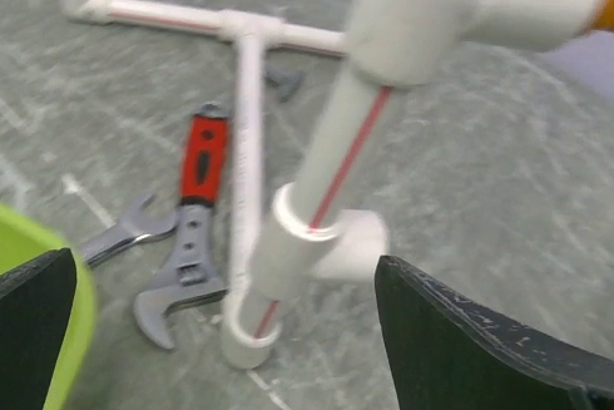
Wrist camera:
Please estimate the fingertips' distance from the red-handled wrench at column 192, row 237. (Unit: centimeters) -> roughly 27.4 cm
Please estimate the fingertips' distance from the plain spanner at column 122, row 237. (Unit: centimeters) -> roughly 28.2 cm
